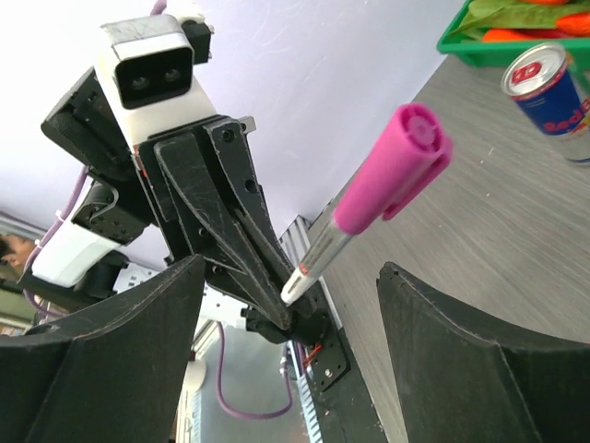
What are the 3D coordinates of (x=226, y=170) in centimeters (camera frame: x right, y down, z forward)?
(-4.1, -3.0, 21.1)

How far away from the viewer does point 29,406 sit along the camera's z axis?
0.186ft

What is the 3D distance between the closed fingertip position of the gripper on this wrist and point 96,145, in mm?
201

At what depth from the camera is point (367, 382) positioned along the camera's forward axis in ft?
1.59

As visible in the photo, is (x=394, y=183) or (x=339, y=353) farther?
(x=339, y=353)

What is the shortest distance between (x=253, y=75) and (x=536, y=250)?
534 mm

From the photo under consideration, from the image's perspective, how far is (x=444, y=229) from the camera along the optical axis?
488 mm

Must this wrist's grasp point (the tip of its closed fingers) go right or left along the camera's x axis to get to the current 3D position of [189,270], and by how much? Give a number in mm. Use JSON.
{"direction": "left", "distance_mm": 36}

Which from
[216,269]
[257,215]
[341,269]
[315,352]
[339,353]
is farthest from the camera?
[341,269]

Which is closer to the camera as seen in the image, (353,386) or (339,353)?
(353,386)

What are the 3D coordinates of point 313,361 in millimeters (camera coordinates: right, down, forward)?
(28, 226, 582)

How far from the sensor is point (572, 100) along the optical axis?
1.012ft

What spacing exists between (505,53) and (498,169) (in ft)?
0.53

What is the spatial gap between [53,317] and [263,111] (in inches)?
19.52

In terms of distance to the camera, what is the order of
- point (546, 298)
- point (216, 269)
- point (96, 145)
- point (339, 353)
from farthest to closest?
point (339, 353), point (546, 298), point (96, 145), point (216, 269)

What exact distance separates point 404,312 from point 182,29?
0.18 meters

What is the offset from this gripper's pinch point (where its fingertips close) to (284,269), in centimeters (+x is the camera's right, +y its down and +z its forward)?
(-0.4, 0.9, 5.3)

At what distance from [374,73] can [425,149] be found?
27.56 inches

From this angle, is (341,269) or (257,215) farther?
(341,269)

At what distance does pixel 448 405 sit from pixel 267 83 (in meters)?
0.68

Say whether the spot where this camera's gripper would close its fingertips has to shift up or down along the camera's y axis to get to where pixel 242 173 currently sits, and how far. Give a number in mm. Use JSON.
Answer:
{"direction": "up", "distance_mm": 46}

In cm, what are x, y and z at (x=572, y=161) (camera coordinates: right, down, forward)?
(29.7, -6.3, 38.4)

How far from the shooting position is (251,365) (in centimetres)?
74.3

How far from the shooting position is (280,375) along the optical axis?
647mm

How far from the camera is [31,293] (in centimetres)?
46.9

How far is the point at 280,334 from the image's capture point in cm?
52.6

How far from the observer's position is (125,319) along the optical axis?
0.271ft
